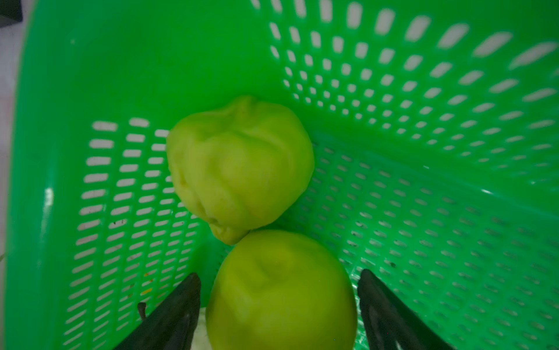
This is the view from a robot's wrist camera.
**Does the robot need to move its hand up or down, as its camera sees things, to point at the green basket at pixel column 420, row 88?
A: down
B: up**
B: up

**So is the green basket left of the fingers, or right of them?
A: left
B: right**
B: right

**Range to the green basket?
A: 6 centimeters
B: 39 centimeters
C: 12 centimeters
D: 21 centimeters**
A: 6 centimeters

